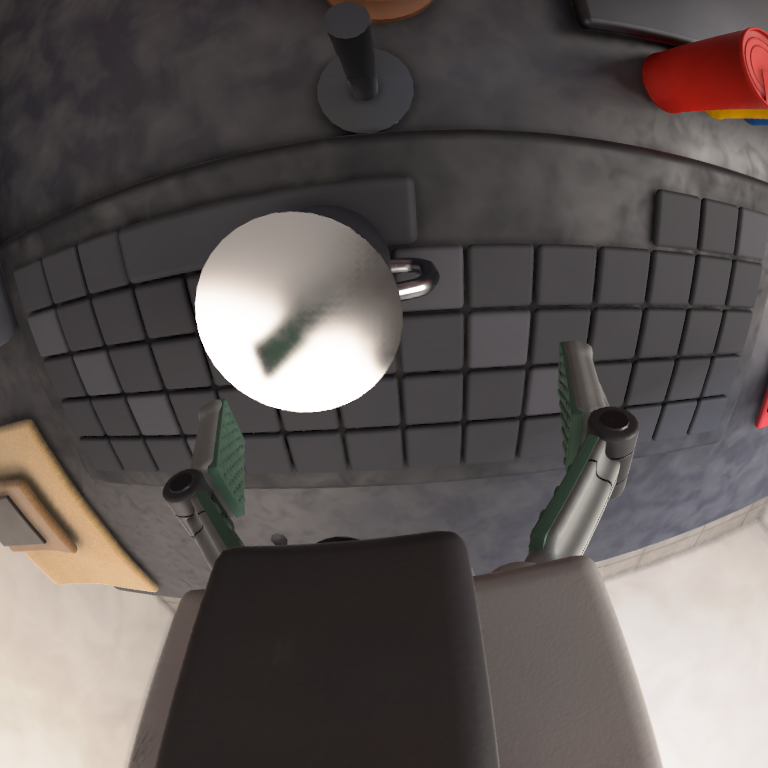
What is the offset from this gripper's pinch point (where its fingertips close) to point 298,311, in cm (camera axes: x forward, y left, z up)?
(1.1, 4.1, 3.7)

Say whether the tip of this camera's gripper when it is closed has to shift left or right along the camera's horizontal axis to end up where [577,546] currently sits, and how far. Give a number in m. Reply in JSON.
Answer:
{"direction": "right", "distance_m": 0.041}

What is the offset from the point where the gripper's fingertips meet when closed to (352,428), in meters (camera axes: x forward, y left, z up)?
(0.188, 0.031, -0.035)

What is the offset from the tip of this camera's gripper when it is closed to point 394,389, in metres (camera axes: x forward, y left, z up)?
(0.159, -0.005, 0.000)

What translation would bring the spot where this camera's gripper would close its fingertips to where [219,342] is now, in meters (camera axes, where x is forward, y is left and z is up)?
(0.019, 0.082, 0.024)

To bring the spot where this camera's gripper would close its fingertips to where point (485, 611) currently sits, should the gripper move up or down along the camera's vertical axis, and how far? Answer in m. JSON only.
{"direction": "down", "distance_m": 0.029}

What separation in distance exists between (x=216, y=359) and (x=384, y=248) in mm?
115

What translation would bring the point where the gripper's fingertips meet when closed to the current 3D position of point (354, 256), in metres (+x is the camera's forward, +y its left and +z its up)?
(-0.001, 0.015, 0.058)

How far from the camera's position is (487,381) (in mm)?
312

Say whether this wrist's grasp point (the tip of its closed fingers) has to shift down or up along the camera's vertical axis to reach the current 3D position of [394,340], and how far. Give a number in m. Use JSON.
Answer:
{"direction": "up", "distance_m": 0.024}

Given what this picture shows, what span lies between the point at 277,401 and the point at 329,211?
4.17 inches

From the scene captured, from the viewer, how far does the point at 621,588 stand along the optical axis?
1918 mm

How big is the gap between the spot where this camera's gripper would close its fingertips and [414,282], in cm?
6.3

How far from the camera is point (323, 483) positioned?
1.252ft

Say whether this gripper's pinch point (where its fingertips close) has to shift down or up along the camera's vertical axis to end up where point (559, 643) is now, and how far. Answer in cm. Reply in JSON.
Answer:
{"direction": "down", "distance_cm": 3.2}

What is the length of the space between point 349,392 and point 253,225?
0.090 meters

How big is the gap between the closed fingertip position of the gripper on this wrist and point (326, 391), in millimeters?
44

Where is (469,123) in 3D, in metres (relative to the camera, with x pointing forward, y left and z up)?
(0.239, -0.063, 0.191)

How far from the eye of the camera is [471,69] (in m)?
0.216

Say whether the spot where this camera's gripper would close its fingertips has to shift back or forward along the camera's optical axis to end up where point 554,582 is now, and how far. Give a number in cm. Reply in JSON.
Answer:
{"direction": "back", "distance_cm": 10.7}
